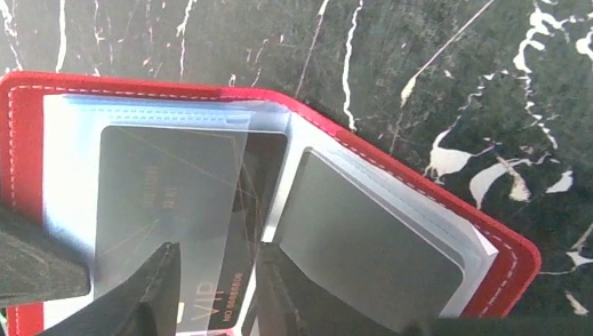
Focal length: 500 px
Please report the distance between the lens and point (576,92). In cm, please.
About 10.5 cm.
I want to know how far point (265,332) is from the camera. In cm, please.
About 11.0 cm.
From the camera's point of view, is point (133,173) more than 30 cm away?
No.
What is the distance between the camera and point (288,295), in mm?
About 97 mm.
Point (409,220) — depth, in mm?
About 127 mm.
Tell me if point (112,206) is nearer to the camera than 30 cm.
Yes.
